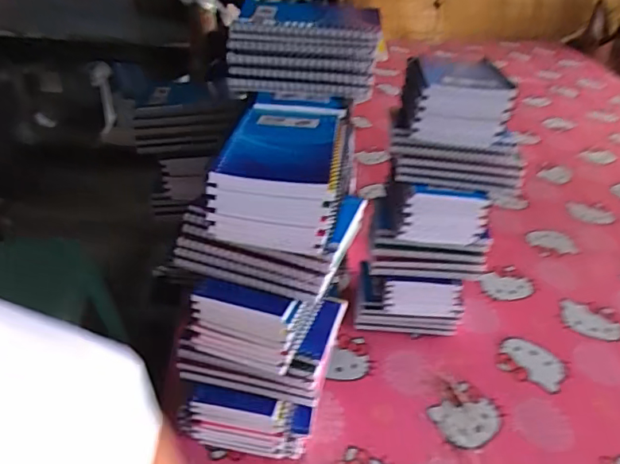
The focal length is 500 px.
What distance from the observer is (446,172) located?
55.1cm

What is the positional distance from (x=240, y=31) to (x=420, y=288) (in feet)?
1.140

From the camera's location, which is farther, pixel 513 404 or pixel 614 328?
pixel 614 328

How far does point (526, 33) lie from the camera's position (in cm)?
194.9

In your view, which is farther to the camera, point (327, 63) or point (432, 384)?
point (432, 384)

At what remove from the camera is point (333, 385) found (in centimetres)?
61.8

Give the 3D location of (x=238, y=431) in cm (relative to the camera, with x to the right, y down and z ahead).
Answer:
(-6.8, 18.9, 47.5)

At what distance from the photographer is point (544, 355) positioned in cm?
66.2

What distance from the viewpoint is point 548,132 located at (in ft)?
4.068

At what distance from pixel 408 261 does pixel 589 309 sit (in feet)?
1.096

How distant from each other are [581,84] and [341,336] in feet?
4.411

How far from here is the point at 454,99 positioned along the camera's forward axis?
48.8 cm

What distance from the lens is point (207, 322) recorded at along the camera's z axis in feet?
1.395

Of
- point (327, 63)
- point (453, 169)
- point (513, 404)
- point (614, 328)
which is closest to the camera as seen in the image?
point (327, 63)

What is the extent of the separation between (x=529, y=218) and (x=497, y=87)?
1.679 ft

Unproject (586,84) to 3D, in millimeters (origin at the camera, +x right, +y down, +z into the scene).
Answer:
(861, -460, 1569)

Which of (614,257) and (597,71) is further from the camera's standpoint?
(597,71)

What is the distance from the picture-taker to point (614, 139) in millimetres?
1203

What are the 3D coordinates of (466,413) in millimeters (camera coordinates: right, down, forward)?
(184, 213, 591)

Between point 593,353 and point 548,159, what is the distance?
1.864ft

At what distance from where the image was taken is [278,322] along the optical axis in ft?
1.293

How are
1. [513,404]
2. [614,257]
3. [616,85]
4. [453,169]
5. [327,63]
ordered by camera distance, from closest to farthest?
1. [327,63]
2. [453,169]
3. [513,404]
4. [614,257]
5. [616,85]

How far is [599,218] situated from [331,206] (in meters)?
0.792
